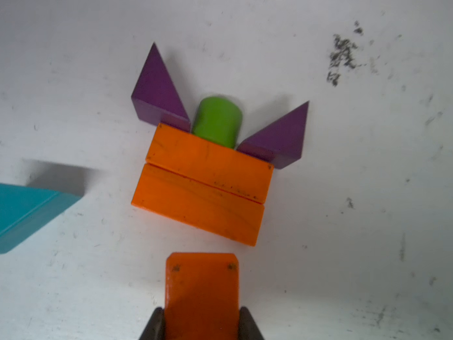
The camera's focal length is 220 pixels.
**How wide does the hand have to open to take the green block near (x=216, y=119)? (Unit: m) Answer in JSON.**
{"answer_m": 0.034}

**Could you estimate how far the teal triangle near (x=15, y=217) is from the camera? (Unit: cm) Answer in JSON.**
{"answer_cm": 12.4}

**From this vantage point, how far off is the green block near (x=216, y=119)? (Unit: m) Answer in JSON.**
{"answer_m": 0.160}

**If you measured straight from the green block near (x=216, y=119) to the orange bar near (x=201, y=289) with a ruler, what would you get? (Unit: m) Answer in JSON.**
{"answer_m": 0.114}

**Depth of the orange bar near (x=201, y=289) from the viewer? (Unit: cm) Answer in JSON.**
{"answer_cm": 8.5}

